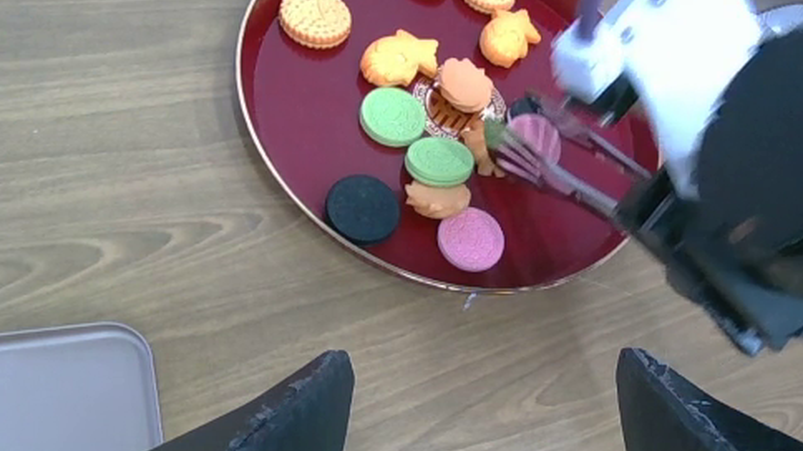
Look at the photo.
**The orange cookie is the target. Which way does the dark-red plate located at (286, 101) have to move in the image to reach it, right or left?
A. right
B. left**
A

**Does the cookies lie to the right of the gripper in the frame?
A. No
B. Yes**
A

